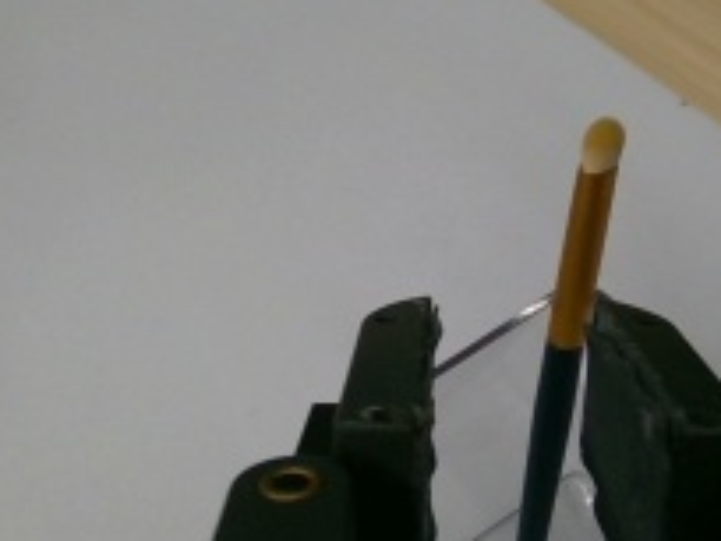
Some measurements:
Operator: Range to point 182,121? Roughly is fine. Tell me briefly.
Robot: Approximately 0.36 m.
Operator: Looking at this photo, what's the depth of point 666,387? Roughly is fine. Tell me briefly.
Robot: Roughly 0.08 m.
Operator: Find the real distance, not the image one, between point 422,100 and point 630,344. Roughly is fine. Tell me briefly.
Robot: I get 0.26 m.
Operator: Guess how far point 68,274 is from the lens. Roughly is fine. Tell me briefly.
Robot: Roughly 0.32 m from the viewpoint.
